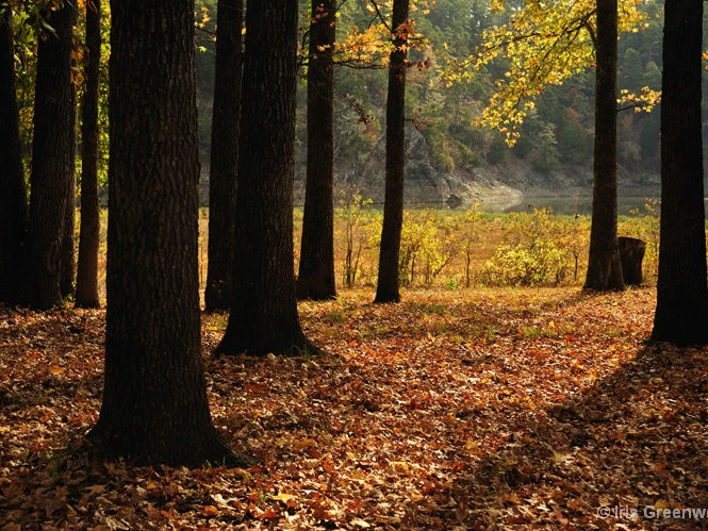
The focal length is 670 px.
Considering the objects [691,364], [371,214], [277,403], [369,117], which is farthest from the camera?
[371,214]

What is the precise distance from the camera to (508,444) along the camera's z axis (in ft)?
19.6

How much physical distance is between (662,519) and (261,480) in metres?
2.78

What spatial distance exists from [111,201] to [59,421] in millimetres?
2195

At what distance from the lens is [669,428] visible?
612 cm

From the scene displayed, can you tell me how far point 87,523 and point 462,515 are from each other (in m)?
2.42

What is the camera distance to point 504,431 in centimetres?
629

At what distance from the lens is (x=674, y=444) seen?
5.76m

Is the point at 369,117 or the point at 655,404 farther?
the point at 369,117

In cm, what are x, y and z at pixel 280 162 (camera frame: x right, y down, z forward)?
(-84, -118, 763)

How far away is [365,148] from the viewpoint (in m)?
79.5

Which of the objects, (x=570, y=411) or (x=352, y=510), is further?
(x=570, y=411)

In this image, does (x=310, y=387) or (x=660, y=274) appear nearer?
(x=310, y=387)

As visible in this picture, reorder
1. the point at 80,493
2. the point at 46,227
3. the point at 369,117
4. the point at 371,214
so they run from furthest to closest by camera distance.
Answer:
the point at 371,214
the point at 369,117
the point at 46,227
the point at 80,493

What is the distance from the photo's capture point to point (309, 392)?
6945 millimetres

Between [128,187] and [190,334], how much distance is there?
115cm

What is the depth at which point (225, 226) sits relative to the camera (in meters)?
11.1

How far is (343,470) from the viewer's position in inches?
206

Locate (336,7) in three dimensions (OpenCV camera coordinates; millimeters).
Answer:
(-333, -5010, 12980)

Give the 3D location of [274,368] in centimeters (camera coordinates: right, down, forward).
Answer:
(-89, 115, 743)

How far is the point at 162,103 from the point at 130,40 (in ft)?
1.54

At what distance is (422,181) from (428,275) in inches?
2408

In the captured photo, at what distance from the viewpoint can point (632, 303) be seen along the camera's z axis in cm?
1307
